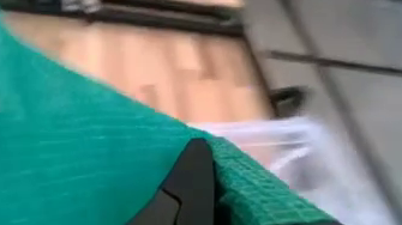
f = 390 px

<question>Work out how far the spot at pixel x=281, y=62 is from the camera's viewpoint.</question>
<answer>About 209.9 cm</answer>
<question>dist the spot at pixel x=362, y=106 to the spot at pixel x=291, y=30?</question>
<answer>About 60.0 cm</answer>
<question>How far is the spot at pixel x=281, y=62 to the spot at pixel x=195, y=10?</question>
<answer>About 142.7 cm</answer>
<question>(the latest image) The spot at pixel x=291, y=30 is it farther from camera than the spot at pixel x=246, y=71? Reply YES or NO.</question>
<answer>YES</answer>
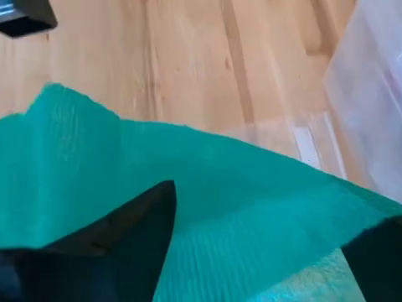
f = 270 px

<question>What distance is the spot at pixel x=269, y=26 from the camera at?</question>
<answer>About 32.0 cm</answer>
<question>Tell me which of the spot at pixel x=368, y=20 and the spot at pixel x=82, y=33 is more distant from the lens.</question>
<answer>The spot at pixel x=82, y=33</answer>
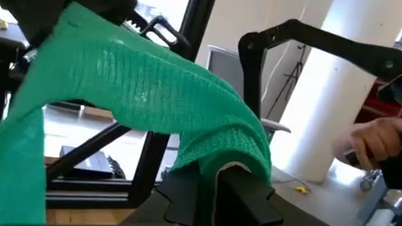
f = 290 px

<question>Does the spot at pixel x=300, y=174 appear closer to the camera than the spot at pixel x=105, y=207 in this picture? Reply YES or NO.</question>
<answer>NO</answer>
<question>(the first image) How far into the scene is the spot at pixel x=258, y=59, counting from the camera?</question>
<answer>About 71.2 cm</answer>
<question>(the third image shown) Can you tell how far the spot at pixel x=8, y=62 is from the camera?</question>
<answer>About 71.1 cm</answer>
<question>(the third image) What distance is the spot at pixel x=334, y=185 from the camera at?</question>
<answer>About 347.7 cm</answer>
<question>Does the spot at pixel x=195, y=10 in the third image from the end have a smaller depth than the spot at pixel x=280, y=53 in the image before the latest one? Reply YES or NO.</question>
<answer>NO</answer>
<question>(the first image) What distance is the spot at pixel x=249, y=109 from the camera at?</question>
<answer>About 63.4 cm</answer>
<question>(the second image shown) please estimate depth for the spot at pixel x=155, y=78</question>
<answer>About 32.2 cm</answer>
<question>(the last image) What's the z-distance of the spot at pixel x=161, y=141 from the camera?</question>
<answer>About 55.0 cm</answer>
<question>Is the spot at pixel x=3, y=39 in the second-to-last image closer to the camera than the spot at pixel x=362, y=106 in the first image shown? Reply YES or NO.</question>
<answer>YES</answer>
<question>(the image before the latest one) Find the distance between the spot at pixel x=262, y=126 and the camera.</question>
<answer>About 29.3 cm</answer>
